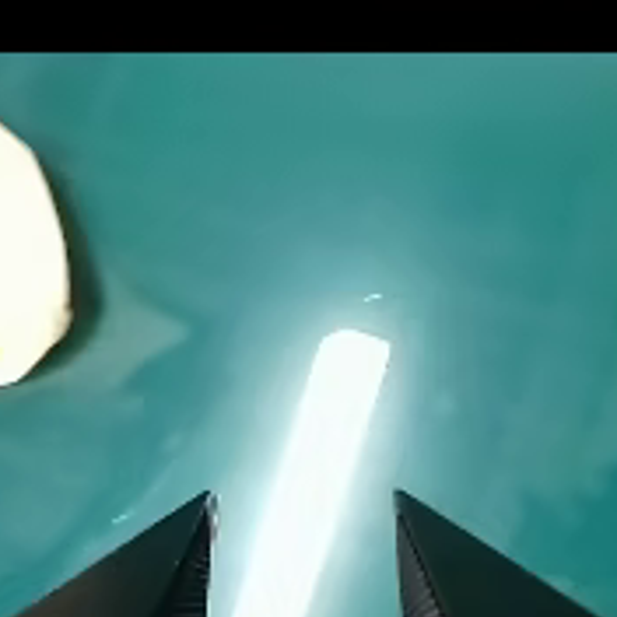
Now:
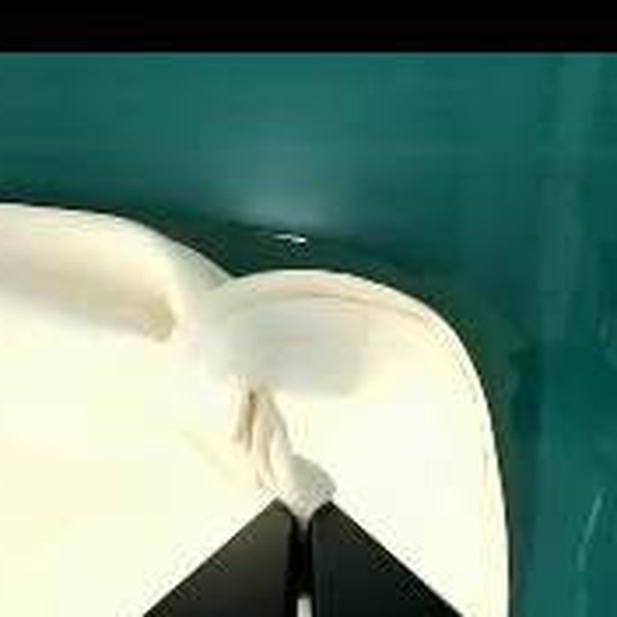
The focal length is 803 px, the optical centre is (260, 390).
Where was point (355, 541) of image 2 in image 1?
on the gripper
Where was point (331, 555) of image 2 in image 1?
on the gripper
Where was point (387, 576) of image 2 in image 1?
on the gripper
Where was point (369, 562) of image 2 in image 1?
on the gripper
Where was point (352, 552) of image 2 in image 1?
on the gripper
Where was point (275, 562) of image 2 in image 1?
on the gripper
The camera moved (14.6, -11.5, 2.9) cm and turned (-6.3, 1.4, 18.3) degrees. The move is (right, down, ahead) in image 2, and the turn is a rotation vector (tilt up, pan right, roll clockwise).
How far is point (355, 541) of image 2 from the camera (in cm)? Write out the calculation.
In image 1: it moves with the camera, so can't triangulate
Estimated depth ≈ 13.8 cm
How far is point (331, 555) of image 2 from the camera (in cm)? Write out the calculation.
In image 1: it moves with the camera, so can't triangulate
Estimated depth ≈ 13.2 cm
